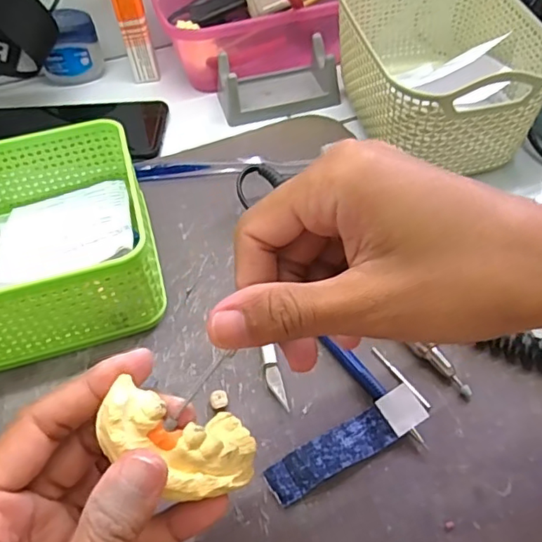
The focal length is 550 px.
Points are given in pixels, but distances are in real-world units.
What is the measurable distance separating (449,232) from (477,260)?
0.01m

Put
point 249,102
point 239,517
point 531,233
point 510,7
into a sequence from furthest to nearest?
point 249,102
point 510,7
point 239,517
point 531,233

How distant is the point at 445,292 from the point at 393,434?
0.12 meters

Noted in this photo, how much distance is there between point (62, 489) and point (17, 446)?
0.03 metres

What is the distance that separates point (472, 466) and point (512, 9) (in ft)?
1.03

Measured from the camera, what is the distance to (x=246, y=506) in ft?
0.84

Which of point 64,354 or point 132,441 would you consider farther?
point 64,354

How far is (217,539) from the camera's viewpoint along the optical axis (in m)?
0.25

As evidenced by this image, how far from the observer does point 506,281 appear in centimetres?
17.0

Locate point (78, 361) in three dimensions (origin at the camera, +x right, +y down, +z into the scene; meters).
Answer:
(-0.109, 0.051, 0.311)

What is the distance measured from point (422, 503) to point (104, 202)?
0.826 feet

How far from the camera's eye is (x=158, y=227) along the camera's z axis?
0.38 m

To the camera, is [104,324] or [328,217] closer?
[328,217]

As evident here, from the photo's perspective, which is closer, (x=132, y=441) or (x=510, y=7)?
(x=132, y=441)

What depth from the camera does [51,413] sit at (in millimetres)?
192

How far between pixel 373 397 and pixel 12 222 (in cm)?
24.9

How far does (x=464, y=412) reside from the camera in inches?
11.05

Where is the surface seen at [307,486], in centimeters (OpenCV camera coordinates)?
(1.7, 10.1, 25.7)

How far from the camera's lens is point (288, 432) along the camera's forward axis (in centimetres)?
27.8

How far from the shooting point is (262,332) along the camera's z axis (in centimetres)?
18.6

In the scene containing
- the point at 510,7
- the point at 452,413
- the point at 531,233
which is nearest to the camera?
the point at 531,233

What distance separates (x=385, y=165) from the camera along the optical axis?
179mm

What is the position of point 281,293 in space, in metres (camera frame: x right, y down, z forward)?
(0.003, 0.007, 0.185)
